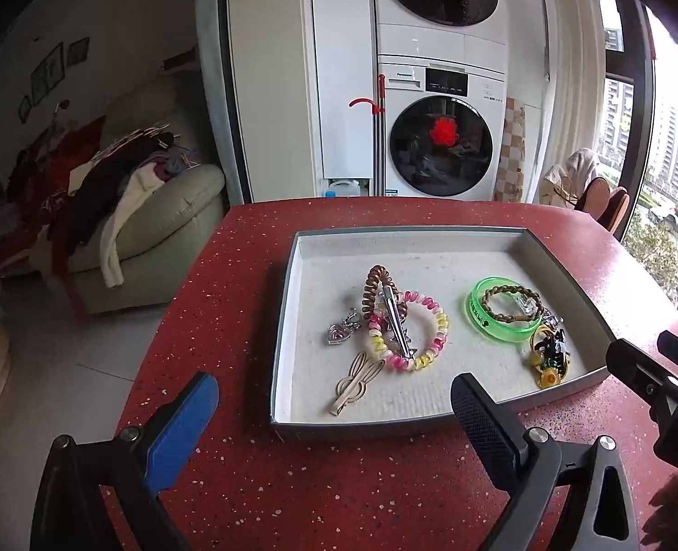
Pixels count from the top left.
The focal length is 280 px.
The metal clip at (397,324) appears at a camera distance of 0.209 metres.
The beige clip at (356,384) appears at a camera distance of 0.187 metres.
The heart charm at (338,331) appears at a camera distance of 0.225 metres.
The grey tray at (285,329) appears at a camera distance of 0.200 metres.
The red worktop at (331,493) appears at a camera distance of 0.131 metres.
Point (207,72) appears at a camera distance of 0.742 metres.
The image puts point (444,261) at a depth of 0.302 metres.
